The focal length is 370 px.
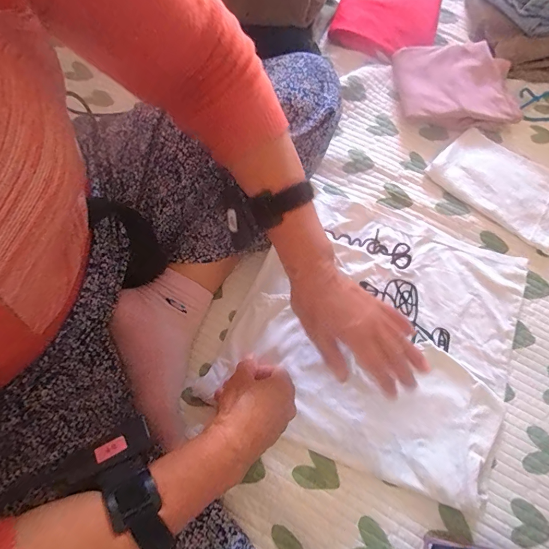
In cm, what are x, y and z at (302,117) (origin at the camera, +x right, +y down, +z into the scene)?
(3.5, -19.4, 45.2)

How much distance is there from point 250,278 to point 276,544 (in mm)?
306

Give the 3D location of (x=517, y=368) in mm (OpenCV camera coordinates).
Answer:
(308, 119, 464)

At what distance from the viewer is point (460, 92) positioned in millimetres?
600

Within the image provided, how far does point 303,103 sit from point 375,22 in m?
0.373

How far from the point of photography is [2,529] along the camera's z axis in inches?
10.28

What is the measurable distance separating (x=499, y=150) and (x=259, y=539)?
646 mm

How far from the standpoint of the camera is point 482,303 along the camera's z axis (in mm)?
491

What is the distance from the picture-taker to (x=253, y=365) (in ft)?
1.389

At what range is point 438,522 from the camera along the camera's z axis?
0.393 m

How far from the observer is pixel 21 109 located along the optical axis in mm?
206

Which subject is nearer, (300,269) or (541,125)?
(300,269)

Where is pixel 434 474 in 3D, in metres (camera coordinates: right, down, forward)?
(0.176, 0.219, 0.401)

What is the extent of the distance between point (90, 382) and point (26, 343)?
10.9 centimetres

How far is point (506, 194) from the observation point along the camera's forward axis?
1.787 feet

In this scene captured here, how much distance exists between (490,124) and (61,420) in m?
0.724

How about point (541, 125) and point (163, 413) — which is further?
point (541, 125)

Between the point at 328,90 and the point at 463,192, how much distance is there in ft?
0.848

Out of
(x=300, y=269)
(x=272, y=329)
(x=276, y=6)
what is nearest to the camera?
(x=300, y=269)

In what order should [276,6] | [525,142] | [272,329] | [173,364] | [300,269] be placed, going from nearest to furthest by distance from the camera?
[300,269], [173,364], [272,329], [276,6], [525,142]

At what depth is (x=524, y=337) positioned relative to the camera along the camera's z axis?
47.8 cm

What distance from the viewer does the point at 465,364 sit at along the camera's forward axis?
18.01 inches
